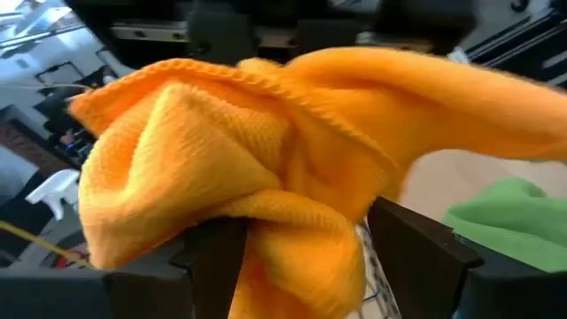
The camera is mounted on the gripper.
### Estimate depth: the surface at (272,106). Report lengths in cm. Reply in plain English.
8.9 centimeters or so.

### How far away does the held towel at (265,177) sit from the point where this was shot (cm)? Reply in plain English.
It's roughly 8.9 centimeters from the lens.

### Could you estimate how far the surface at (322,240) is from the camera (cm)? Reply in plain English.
It's 8.8 centimeters away.

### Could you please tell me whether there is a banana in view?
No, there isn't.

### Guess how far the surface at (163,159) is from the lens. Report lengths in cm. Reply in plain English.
Looks like 7.3 centimeters.

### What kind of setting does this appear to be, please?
A cluttered indoor workspace

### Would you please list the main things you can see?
An orange cloth, a green cloth, dark gripper fingers and a blurry background of equipment.

